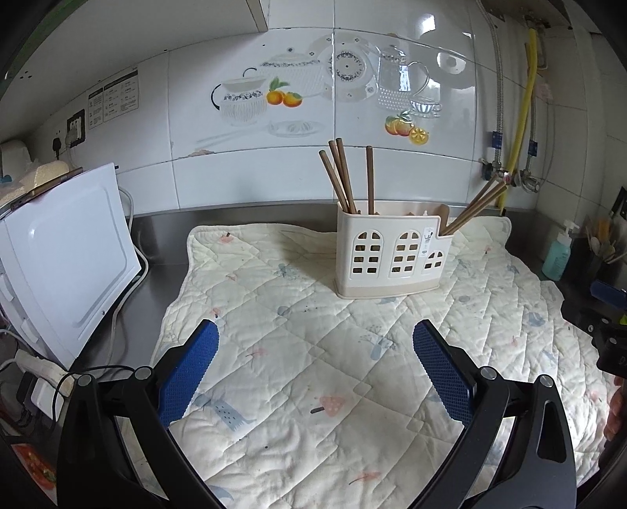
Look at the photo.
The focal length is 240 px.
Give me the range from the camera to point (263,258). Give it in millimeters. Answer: About 470 millimeters.
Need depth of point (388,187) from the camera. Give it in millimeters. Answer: About 474 millimeters.
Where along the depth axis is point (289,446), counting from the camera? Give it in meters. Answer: About 0.177 meters.
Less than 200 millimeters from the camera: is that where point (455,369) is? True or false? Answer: True.
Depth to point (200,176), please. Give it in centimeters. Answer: About 43.0 centimeters.
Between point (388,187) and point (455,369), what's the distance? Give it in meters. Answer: About 0.453 meters.
